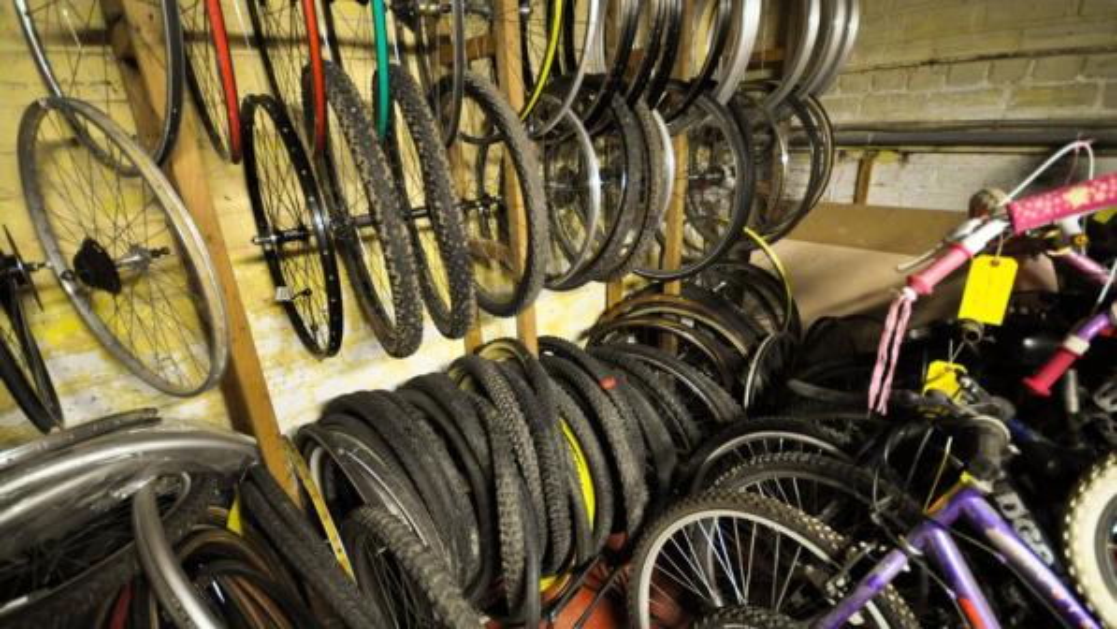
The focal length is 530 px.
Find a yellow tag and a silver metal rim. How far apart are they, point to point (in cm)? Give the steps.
Yellow tag: at (988, 289), depth ≈ 85.0 cm
Silver metal rim: at (174, 225), depth ≈ 84.6 cm
Offset across the image ≈ 129.5 cm
Depth offset = 85.0 - 84.6 = 0.4 cm
Total distance = sqrt(offset across the image^2 + depth offset^2) = sqrt(129.5^2 + 0.4^2) = 129.5 cm
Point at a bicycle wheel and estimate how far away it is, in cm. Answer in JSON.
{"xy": [124, 248], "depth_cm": 122.3}
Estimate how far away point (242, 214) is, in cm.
132.4
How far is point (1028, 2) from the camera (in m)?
1.53
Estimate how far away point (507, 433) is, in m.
1.22
